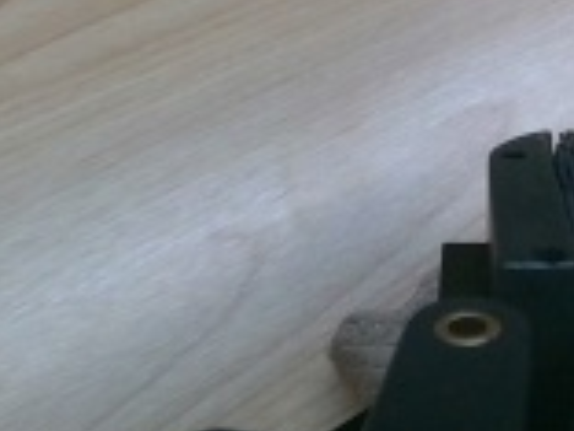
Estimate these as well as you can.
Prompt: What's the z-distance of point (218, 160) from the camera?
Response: 14.2 cm.

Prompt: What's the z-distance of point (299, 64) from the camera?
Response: 14.7 cm.

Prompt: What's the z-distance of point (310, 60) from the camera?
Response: 14.7 cm.

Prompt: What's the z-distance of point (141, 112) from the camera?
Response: 14.6 cm.

